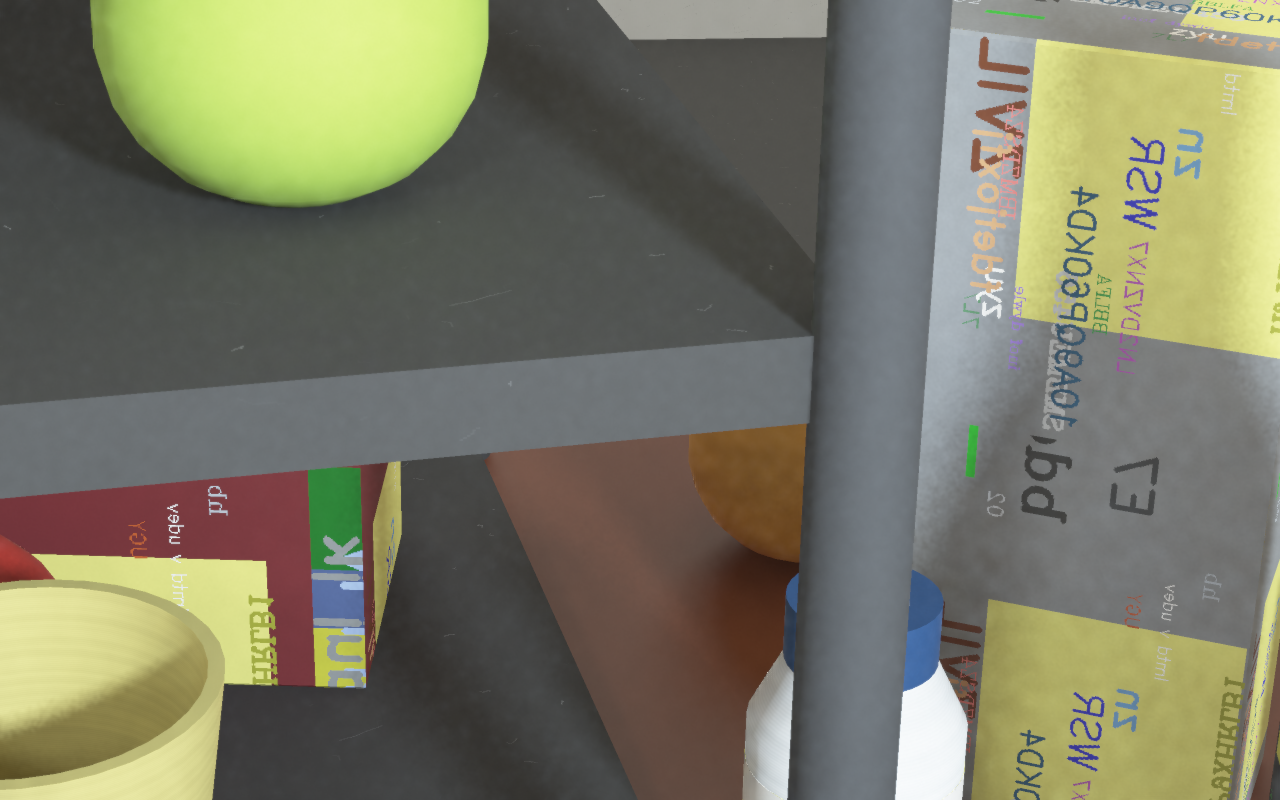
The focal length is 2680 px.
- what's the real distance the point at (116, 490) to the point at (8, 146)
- About 14.8 cm
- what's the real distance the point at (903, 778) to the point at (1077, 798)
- About 7.6 cm
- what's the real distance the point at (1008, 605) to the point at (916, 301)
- About 17.7 cm
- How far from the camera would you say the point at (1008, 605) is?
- About 55.2 cm
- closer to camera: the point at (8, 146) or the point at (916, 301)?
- The point at (916, 301)
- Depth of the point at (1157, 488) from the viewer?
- About 53.0 cm
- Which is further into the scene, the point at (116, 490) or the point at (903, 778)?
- The point at (116, 490)
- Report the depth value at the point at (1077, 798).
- About 56.5 cm
